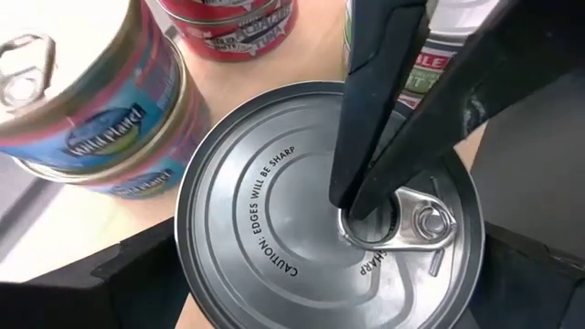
Q: If the two vertical halves of the frame changed places, would the silver pull-tab lid at (27, 51) be found to the left of the centre line?
[A] no
[B] yes
A: A
Q: When laying out callouts, which side of the silver pull-tab lid at (27, 51), left or right, is nearer the gripper?
[A] right
[B] left
A: A
